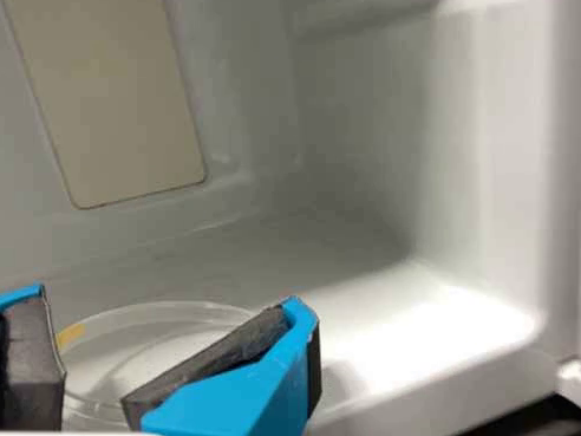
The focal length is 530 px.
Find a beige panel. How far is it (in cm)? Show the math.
Pixel: (103, 90)
Opposite edges: (33, 99), (179, 64)
Size in pixels = √((179 - 33)² + (99 - 64)²) = 150 px
Physical size ≈ 10.6 cm
Distance from the camera = focal length × physical size / size in pixels = 530 × 10.6 / 150 = 37.5 cm
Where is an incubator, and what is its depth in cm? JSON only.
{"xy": [471, 161], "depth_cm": 23.9}
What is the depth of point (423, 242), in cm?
30.7
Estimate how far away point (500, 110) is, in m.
0.213
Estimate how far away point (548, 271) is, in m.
0.218
